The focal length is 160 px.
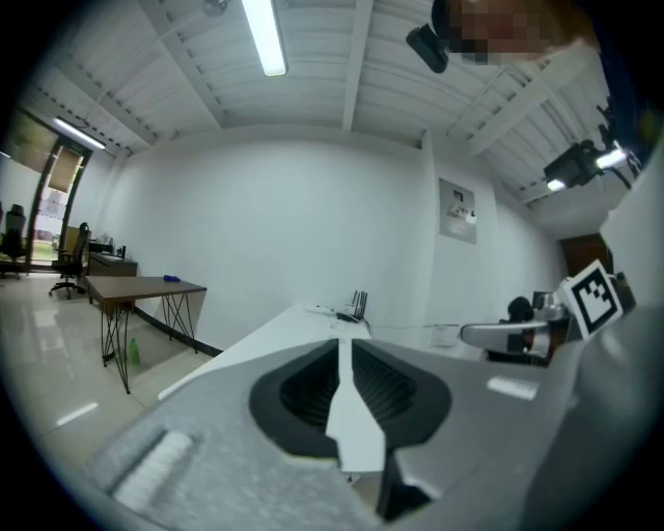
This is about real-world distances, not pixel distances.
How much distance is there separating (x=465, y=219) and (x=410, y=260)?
0.628m

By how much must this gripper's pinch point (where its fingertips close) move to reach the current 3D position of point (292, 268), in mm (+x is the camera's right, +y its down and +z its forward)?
(-382, -19, 1135)

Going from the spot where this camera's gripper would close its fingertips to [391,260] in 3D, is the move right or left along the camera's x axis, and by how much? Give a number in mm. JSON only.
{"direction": "right", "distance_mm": 443}

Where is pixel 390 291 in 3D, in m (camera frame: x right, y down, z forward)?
(0.438, 0.234, 1.253)

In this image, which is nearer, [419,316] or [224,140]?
[419,316]

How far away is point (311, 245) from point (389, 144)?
1.320 m

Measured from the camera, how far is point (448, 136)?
1.190m

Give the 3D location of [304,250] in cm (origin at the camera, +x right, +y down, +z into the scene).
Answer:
(-27.3, -11.0, 125.8)

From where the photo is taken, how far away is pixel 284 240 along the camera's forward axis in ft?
4.112

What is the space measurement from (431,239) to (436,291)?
1.380 feet

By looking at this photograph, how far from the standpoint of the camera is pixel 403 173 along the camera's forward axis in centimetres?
132.0

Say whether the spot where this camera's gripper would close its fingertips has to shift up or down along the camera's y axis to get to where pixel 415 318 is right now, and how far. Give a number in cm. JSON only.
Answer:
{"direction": "down", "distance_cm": 38.7}

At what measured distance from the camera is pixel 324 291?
1.247 m

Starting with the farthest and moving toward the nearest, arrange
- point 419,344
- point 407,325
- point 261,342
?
1. point 407,325
2. point 419,344
3. point 261,342

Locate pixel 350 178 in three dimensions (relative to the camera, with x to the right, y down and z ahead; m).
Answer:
(0.110, -0.768, 1.304)

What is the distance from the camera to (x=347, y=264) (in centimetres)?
126.5

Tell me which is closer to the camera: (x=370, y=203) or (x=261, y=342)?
(x=261, y=342)

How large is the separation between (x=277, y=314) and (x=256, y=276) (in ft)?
1.197

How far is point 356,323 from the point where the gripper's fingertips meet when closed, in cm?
98.3

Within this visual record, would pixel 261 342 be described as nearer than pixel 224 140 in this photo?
Yes

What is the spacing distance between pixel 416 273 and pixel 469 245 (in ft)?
1.747

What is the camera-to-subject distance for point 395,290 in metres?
1.253

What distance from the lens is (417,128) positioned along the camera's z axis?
123.5cm

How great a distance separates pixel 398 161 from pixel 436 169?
377mm

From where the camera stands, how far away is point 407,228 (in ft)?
4.225

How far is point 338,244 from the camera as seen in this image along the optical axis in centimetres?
127.2

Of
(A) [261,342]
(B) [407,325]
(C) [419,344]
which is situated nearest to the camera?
(A) [261,342]
